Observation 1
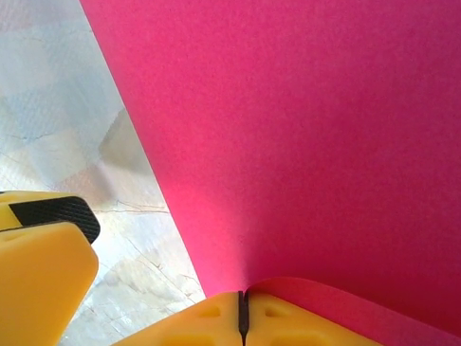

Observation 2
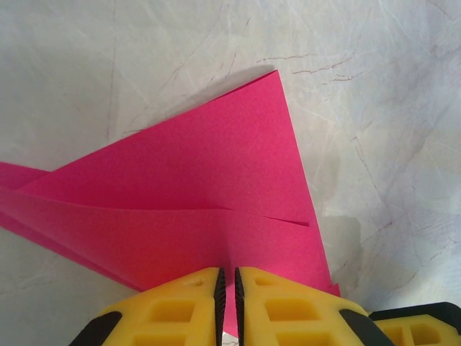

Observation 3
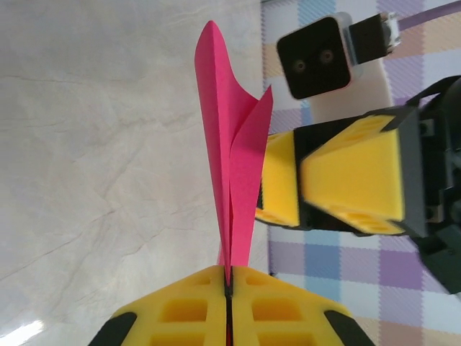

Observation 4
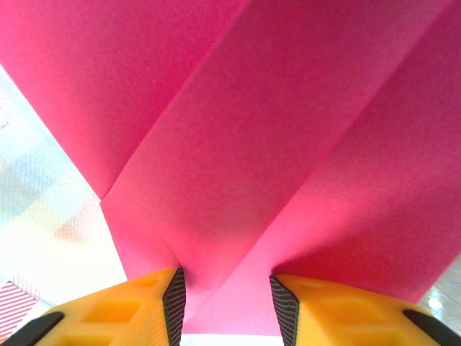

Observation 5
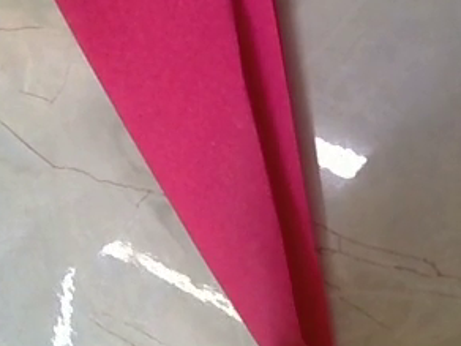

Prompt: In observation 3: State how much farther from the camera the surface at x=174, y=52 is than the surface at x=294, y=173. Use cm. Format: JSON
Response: {"value_cm": 18}

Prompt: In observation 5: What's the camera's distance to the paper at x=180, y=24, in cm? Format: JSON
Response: {"value_cm": 8}

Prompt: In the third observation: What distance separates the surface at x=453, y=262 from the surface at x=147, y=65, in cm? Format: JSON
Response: {"value_cm": 33}

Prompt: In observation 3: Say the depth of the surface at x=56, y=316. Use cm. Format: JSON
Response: {"value_cm": 21}

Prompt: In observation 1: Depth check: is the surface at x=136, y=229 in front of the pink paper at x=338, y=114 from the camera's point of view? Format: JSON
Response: {"value": false}

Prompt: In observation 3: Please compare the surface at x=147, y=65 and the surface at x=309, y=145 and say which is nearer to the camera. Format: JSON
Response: {"value": "surface at x=309, y=145"}

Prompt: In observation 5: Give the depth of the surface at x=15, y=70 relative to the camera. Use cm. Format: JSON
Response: {"value_cm": 10}

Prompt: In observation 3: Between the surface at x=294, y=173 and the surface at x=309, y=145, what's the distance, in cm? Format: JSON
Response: {"value_cm": 2}

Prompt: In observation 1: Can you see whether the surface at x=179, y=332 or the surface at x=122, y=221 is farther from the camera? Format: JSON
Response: {"value": "surface at x=122, y=221"}

